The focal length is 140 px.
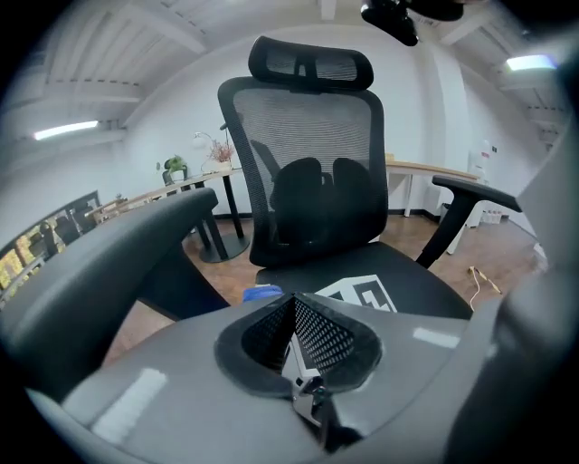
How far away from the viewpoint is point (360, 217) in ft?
1.330

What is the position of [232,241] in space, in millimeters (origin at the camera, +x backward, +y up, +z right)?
(-1444, -152, -636)

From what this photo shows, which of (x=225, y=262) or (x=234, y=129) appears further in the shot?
(x=225, y=262)

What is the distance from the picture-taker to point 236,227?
146.9cm

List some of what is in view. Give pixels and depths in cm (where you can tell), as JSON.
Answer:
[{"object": "potted plant", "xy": [176, 167], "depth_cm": 75.2}, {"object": "long desk", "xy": [163, 192]}]

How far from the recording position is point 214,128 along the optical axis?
4.879ft

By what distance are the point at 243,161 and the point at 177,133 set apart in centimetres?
247.4

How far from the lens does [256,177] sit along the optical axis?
30.8 centimetres

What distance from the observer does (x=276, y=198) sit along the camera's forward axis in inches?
12.90

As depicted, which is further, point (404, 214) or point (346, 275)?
point (404, 214)

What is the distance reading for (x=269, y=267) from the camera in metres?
0.406

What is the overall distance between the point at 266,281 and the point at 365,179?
41.4cm

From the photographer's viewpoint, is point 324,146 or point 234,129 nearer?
point 234,129

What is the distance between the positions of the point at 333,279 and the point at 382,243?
269 mm

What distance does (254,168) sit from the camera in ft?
0.999

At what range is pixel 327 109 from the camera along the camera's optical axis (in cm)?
30.9

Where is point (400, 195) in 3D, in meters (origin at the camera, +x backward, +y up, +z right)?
(-1.549, 0.448, 1.527)

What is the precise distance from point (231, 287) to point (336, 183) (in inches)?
36.84
